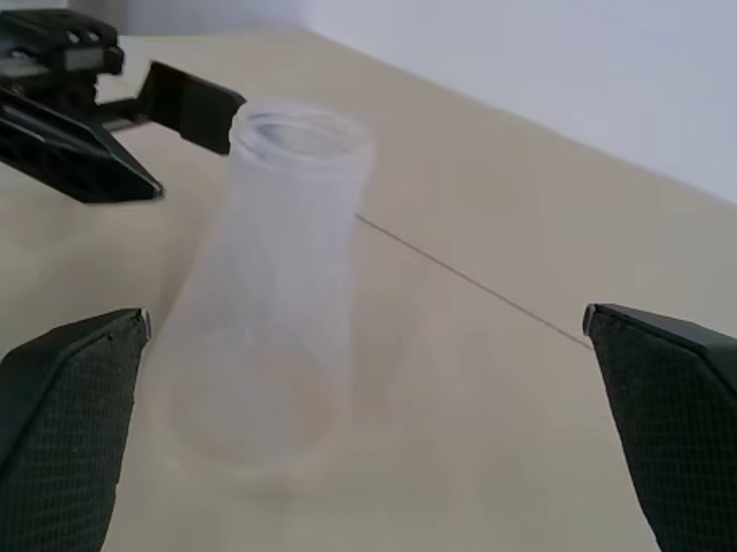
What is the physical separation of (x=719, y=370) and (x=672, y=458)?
1.3 cm

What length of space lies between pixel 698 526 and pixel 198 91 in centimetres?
26.3

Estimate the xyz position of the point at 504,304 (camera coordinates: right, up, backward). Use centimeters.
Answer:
(8.6, -1.8, -41.2)

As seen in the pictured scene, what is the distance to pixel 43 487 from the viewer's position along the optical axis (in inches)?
2.47

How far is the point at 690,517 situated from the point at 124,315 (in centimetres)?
7.9

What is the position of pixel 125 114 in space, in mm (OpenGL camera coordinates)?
(-111, 74, -289)

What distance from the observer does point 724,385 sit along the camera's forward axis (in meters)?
0.07

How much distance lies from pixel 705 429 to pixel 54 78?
0.860ft

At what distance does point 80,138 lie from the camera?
0.719 feet

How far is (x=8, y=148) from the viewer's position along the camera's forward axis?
0.23 meters

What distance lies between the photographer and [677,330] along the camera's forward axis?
0.270 ft

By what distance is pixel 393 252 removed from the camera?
44.5 centimetres

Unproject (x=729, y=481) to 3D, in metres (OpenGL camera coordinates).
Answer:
(0.038, -0.022, -0.068)

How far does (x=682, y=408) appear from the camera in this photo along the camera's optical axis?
7.7 centimetres

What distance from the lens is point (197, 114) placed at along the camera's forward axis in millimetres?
286

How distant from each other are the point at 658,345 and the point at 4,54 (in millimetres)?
265

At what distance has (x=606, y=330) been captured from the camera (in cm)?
10.0

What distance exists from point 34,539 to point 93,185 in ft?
0.59
